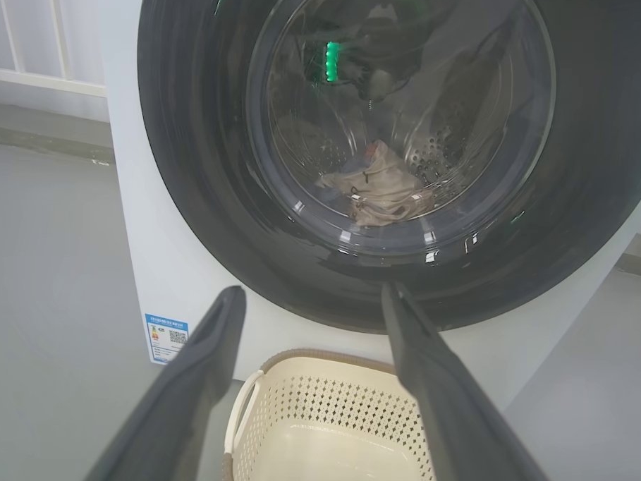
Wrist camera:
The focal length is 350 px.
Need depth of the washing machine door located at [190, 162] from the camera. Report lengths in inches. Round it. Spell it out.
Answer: Fourteen inches.
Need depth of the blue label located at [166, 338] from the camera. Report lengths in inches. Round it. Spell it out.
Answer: Twenty-one inches.
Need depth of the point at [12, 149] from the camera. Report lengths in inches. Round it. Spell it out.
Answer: Fifty-two inches.
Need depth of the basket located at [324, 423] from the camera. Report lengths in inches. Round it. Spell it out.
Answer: Twenty-one inches.
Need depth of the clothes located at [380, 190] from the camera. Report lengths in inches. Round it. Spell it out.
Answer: Nineteen inches.
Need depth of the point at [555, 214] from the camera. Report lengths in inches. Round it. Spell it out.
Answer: Thirteen inches.
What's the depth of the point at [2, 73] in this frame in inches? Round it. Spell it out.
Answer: Fifty-two inches.
